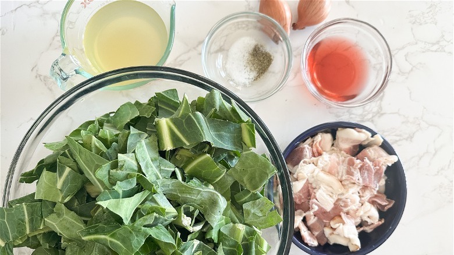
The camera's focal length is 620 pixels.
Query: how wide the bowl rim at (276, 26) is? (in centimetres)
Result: 9 centimetres
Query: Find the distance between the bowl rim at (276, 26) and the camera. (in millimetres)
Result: 631 millimetres
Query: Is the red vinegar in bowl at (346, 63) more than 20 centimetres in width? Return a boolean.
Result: false
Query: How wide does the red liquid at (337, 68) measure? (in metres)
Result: 0.06 metres
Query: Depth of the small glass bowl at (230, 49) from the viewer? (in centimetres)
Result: 65 centimetres
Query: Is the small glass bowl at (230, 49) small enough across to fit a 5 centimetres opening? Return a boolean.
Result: false
